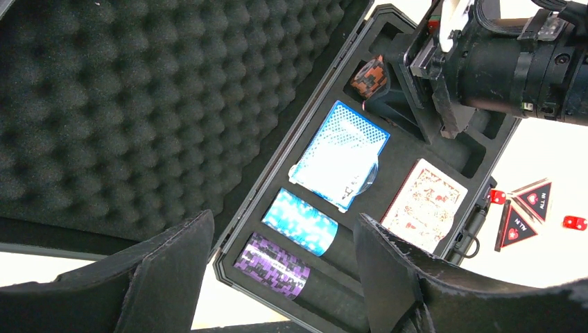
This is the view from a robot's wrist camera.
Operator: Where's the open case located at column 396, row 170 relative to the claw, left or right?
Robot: Right
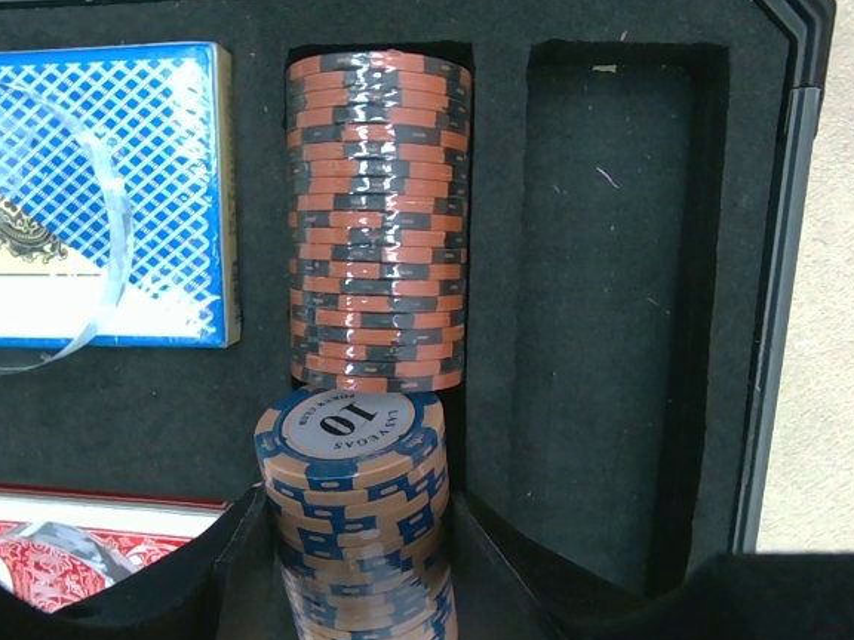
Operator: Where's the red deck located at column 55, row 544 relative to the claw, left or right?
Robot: Left
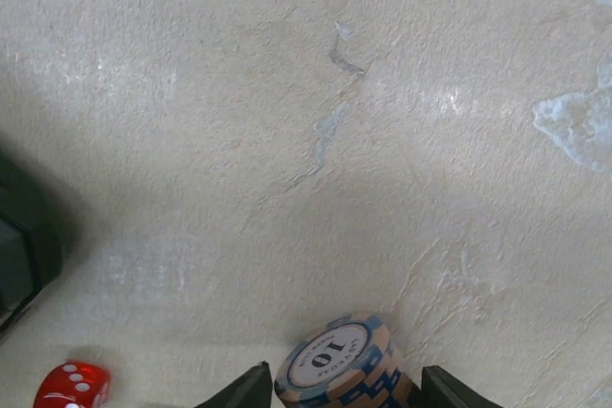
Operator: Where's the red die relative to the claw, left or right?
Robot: Left
